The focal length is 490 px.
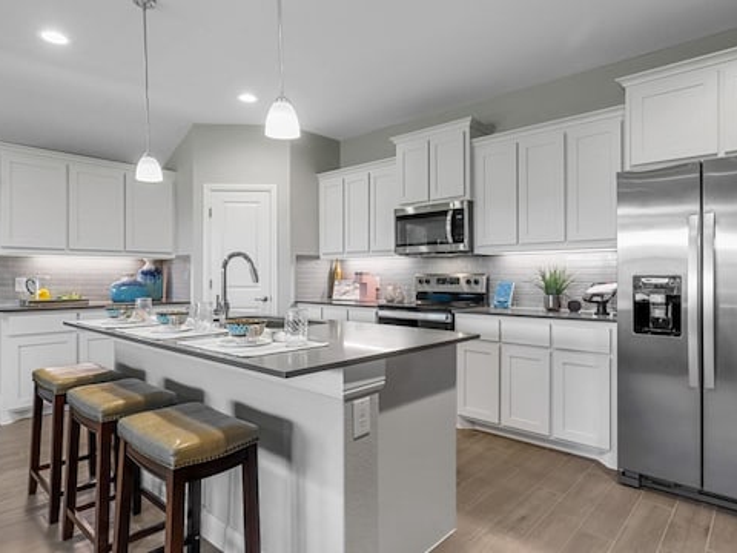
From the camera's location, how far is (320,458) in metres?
1.75

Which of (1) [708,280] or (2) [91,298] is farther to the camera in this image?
(2) [91,298]

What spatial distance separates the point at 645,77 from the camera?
2879 mm

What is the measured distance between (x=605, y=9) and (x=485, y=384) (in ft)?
8.42

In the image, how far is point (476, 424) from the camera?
378 cm

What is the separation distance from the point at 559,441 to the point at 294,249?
10.2 feet

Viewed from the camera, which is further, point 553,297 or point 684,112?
point 553,297

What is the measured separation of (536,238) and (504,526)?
6.75 ft

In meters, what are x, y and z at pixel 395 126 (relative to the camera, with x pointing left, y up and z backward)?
(-0.28, 1.56, -5.05)

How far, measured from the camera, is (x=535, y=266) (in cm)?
395

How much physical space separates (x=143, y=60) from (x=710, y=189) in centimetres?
384

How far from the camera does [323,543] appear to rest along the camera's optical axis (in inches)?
68.5

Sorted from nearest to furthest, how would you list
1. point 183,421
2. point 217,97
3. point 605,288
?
1. point 183,421
2. point 605,288
3. point 217,97

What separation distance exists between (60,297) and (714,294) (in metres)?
5.21

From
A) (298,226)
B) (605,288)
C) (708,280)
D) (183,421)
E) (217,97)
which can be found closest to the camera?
(183,421)

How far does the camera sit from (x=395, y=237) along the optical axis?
4561mm

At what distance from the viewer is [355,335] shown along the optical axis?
2.25m

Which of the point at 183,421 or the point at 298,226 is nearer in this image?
the point at 183,421

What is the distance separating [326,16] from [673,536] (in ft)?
11.2

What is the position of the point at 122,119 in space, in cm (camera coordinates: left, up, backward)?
(233, 149, -470)

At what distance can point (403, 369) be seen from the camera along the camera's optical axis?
1.98m

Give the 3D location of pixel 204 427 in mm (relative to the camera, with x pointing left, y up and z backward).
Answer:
(574, -533, -1734)

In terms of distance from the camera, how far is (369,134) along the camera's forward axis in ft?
17.5
